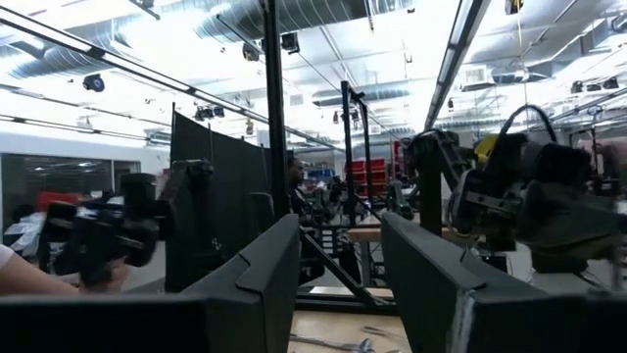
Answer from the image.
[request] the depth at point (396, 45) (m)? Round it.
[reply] Approximately 4.35m
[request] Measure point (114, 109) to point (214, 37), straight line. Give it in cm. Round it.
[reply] Approximately 262cm
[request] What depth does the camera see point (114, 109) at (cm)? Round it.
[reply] Approximately 507cm
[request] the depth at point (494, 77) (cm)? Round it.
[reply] Approximately 511cm
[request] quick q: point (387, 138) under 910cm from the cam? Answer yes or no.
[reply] Yes
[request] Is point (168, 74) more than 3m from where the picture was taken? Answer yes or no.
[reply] Yes
